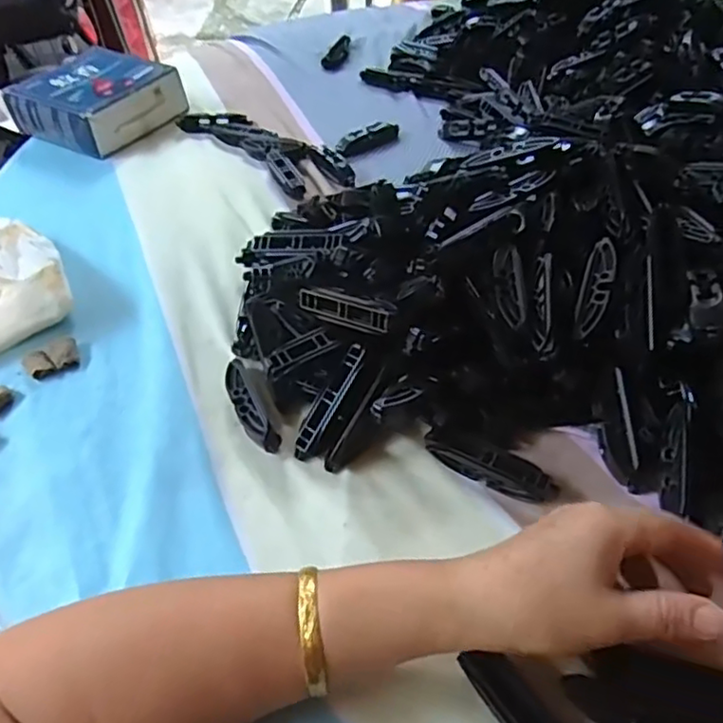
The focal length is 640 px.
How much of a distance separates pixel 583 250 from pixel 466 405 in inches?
5.17

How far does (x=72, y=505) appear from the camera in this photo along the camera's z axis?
38.9cm

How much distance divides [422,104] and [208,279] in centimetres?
39.7

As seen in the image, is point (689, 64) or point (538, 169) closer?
point (538, 169)

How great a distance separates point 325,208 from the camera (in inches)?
20.92

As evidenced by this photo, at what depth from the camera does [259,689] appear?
26.8cm

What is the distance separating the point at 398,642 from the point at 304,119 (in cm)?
64.1

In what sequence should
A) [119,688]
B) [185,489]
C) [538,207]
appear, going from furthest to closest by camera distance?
[538,207]
[185,489]
[119,688]

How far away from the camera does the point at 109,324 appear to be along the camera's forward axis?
0.50 meters

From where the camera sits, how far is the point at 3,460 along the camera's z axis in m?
0.42

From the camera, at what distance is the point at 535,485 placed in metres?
0.36

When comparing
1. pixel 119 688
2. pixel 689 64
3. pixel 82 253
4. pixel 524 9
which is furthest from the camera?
pixel 524 9

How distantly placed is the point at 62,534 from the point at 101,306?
0.672ft

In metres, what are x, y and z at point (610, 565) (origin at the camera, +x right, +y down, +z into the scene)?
(0.107, 0.088, 0.276)

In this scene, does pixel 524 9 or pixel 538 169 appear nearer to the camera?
pixel 538 169

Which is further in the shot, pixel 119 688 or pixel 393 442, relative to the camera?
pixel 393 442

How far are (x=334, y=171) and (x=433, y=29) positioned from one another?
40.1cm

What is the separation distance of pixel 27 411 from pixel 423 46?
0.71m

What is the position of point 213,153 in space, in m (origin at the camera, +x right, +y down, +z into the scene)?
(-0.160, -0.226, 0.695)

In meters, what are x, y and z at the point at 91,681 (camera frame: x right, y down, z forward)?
(-0.105, 0.124, 0.248)

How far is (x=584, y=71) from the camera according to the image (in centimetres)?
70.3

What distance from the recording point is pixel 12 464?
0.42 metres

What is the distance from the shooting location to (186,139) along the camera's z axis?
0.72m
